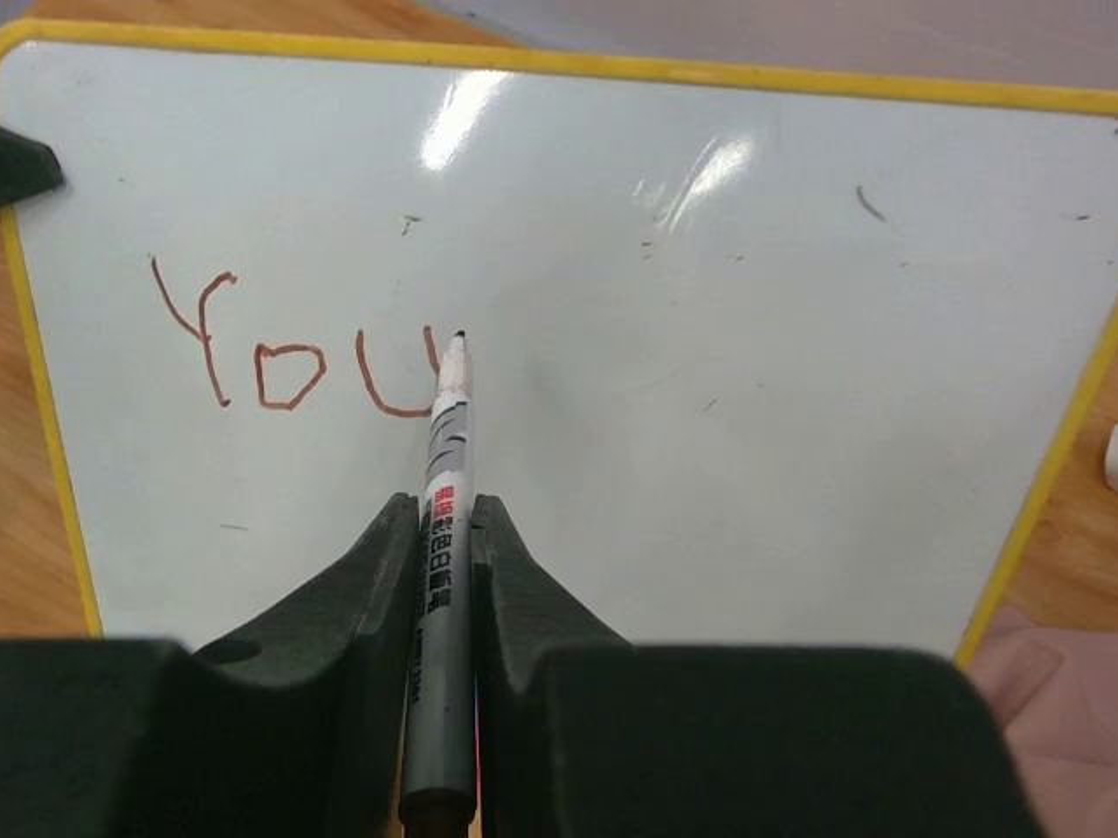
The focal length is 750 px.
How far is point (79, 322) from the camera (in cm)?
25.3
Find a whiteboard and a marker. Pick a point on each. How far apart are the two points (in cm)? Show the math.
Whiteboard: pixel (792, 288), depth ~ 22.6 cm
Marker: pixel (441, 594), depth ~ 11.6 cm
Offset in the image plane ~ 12.0 cm
Depth offset = 22.6 - 11.6 = 11.0 cm
Straight-line distance = sqrt(offset in the image plane**2 + depth offset**2) = sqrt(12.0**2 + 11.0**2) = 16.3 cm
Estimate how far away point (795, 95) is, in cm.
20.4
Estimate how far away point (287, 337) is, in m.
0.249
